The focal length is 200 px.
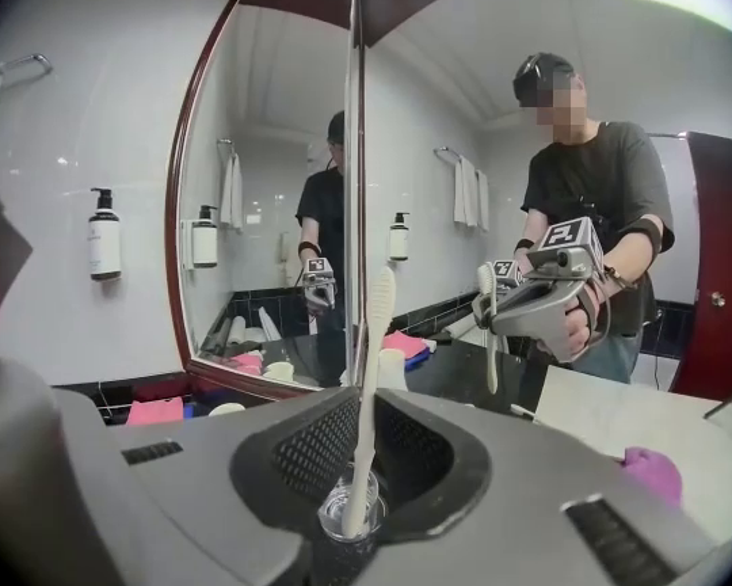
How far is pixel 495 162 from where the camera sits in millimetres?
1176

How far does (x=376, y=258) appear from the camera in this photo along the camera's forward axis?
681 mm

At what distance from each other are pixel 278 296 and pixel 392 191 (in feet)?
4.006

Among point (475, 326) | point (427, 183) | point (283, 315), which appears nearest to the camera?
point (427, 183)

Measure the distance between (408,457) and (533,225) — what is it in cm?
81.7

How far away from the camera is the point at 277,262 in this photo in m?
1.473

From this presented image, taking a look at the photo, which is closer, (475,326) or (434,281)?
(434,281)

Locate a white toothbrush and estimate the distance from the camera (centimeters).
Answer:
(376, 337), 11.8 centimeters

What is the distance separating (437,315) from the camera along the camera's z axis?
1.018 m

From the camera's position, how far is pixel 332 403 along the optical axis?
0.290ft

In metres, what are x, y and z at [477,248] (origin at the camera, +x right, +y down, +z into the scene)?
(0.762, -0.296, 1.261)

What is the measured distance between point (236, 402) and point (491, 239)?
1.669 meters

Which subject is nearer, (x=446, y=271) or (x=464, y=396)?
(x=464, y=396)

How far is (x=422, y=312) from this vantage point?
92.0cm

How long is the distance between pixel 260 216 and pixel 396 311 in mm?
1205

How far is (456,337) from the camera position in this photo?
1036mm

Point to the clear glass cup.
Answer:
(344, 517)

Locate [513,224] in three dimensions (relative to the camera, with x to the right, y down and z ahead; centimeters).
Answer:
(103.2, -47.3, 119.5)

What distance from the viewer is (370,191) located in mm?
627
